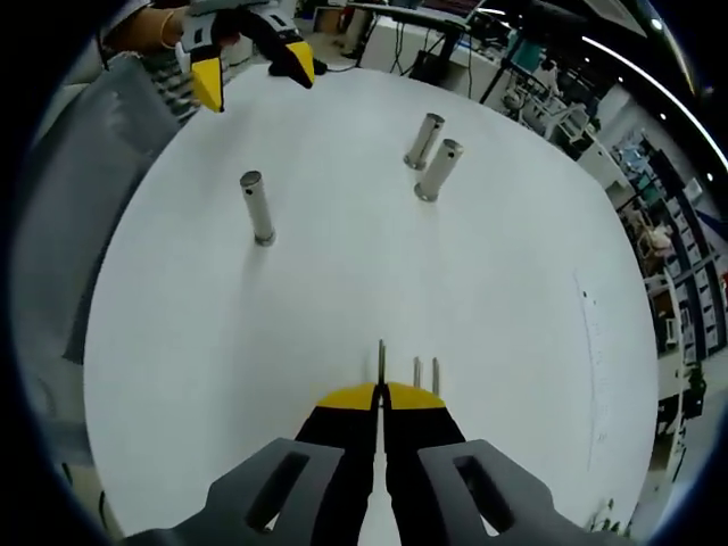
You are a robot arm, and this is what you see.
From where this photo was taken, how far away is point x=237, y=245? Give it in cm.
16.4

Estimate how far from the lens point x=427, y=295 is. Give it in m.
0.186

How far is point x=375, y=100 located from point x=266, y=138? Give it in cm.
19.2

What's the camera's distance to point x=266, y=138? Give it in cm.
21.8

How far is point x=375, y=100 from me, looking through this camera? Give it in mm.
303

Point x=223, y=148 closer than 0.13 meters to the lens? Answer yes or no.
No

